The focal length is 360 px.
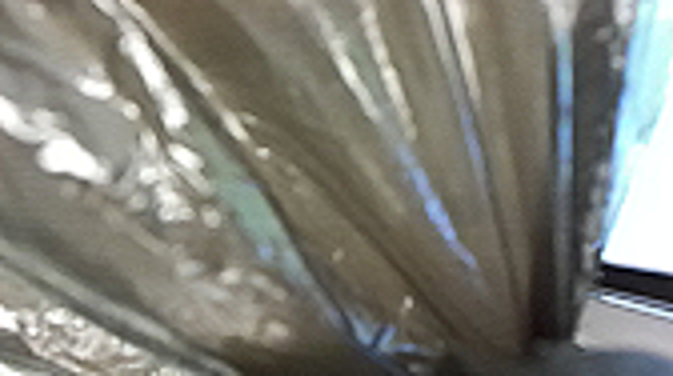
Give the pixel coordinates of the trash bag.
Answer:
(298, 202)

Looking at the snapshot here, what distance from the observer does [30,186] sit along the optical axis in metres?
0.089

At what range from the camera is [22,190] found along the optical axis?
0.088m

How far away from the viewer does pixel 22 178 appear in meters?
0.088

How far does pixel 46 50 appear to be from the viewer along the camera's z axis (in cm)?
8.6
